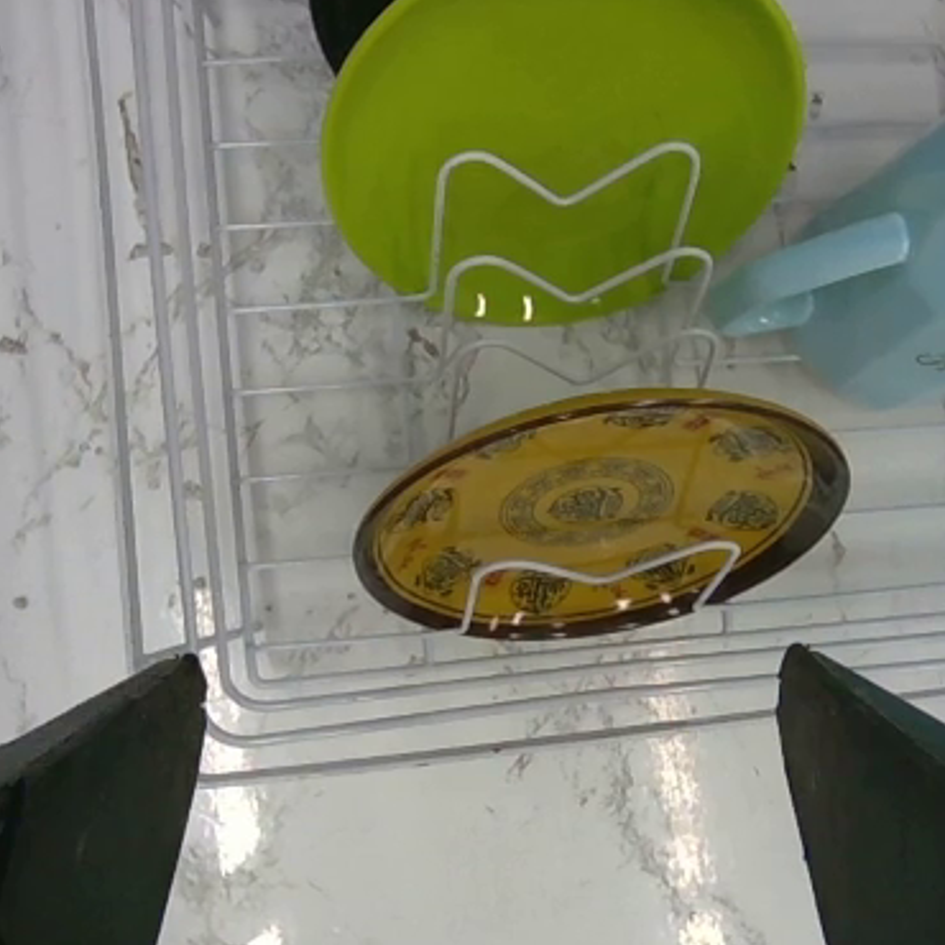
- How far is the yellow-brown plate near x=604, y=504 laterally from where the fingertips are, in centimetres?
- 3.5 centimeters to the right
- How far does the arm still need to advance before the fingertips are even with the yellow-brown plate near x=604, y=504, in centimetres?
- About 13.3 centimeters
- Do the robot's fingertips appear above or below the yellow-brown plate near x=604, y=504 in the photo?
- Below
